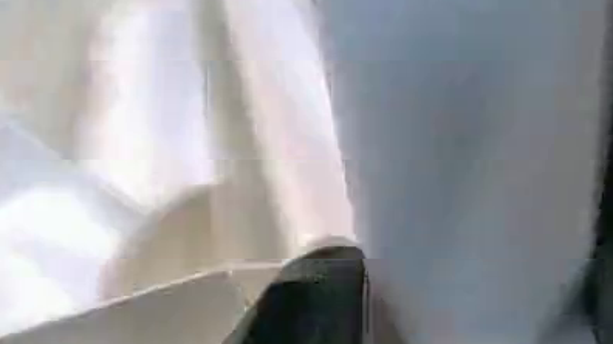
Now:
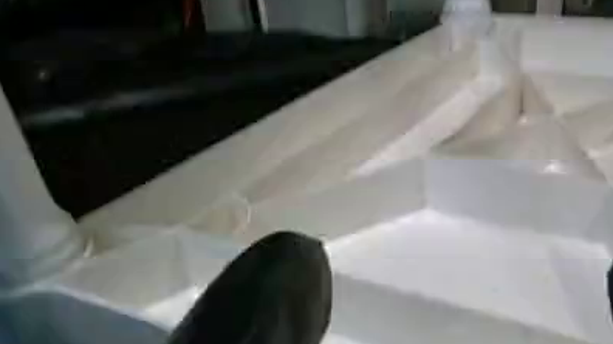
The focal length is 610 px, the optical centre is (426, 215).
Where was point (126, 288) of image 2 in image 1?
out of view
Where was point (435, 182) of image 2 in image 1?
out of view
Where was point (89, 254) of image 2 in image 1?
out of view
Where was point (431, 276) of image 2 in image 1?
out of view
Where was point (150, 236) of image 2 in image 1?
out of view
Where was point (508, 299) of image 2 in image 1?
out of view
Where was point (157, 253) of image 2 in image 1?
out of view
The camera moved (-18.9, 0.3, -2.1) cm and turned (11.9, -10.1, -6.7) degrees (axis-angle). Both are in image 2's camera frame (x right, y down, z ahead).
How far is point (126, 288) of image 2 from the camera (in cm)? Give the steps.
Same point in image 1: out of view, so can't triangulate
Depth ≈ 25.9 cm
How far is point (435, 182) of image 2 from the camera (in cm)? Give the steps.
Same point in image 1: out of view, so can't triangulate
Depth ≈ 34.4 cm
